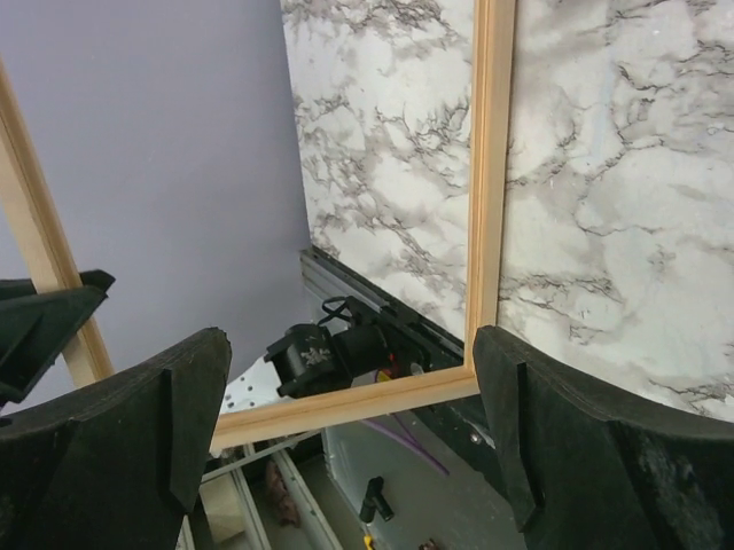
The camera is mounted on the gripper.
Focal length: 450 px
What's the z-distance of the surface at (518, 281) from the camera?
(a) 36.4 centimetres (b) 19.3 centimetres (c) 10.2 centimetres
a
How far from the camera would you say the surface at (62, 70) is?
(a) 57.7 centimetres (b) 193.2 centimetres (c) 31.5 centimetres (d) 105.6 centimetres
a
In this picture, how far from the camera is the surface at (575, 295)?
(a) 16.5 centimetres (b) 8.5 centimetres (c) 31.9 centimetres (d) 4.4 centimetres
c
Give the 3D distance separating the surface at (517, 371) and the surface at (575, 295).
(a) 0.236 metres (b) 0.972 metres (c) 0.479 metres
a
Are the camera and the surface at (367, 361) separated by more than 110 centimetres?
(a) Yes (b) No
b
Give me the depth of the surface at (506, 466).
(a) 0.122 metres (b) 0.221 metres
a
